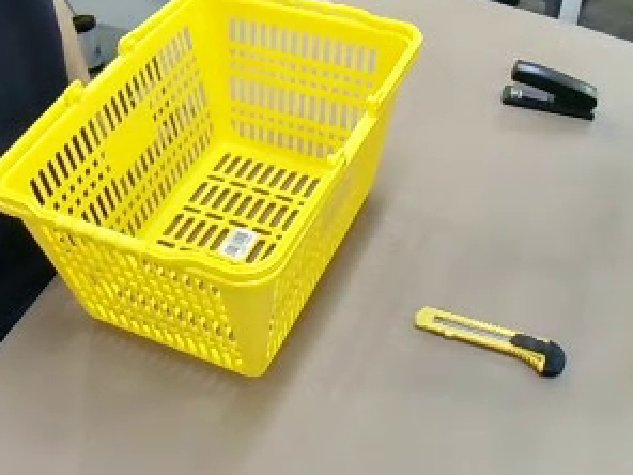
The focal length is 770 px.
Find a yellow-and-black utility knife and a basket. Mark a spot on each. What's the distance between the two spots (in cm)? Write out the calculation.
Yellow-and-black utility knife: pixel (537, 354), depth: about 69.3 cm
Basket: pixel (191, 189), depth: about 81.4 cm
Offset in the image plane: about 38.3 cm
Depth offset = 81.4 - 69.3 = 12.1 cm
Distance = sqrt(offset in the image plane^2 + depth offset^2) = sqrt(38.3^2 + 12.1^2) = 40.2 cm
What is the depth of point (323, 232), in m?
0.650
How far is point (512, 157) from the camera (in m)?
0.872
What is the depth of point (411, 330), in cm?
71.8
